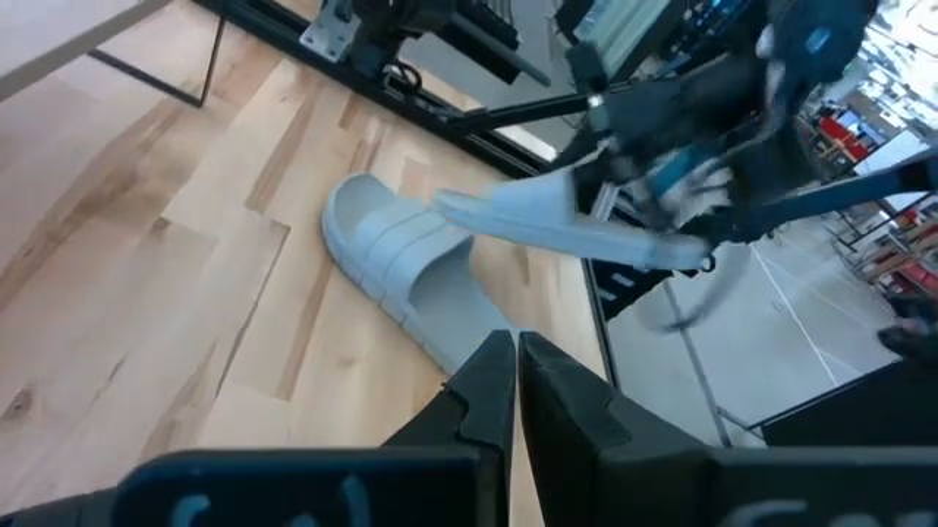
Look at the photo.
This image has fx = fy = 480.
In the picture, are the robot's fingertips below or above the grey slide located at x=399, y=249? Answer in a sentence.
The robot's fingertips appear below the grey slide located at x=399, y=249 in the picture.

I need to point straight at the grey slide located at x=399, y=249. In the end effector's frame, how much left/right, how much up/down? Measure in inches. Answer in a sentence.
Aligning the claw with the grey slide located at x=399, y=249 in gripper coordinates takes 3.0 inches left and 2.8 inches down.

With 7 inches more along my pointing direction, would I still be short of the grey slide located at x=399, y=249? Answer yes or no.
Yes.

